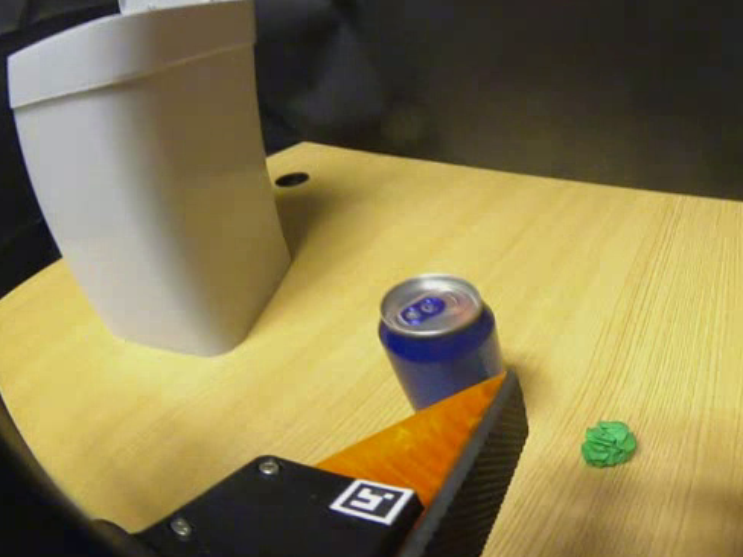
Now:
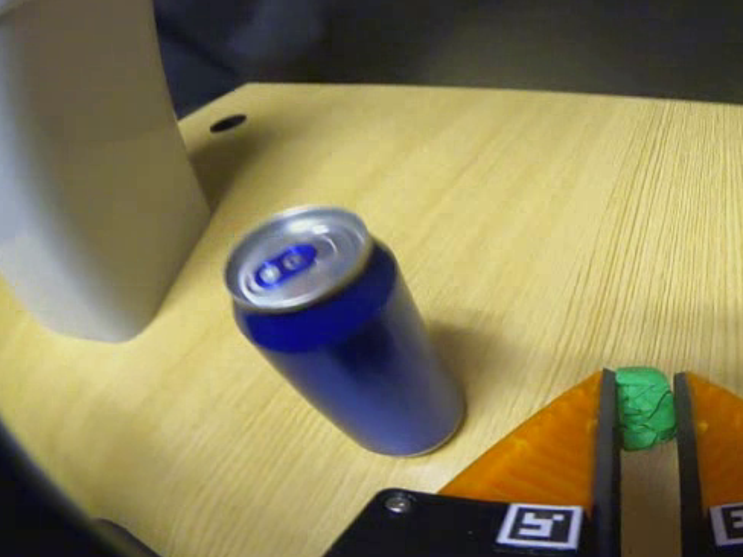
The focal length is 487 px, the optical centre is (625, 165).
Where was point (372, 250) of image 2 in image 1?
[481, 305]
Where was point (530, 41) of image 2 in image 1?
[567, 138]
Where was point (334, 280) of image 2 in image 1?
[457, 322]
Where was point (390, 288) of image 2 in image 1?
[489, 331]
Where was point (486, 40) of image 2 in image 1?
[529, 133]
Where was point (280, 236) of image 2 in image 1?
[417, 289]
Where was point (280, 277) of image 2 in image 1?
[420, 317]
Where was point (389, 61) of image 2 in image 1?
[441, 141]
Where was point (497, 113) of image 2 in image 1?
[536, 197]
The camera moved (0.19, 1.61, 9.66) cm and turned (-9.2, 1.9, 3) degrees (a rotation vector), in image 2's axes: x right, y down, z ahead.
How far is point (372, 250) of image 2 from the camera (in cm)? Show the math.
In image 1: (481, 305)
Lens distortion: too large to triangulate
Depth ≈ 13.5 cm
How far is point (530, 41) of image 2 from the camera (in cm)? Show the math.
In image 1: (567, 138)
Lens distortion: too large to triangulate
Depth ≈ 46.9 cm
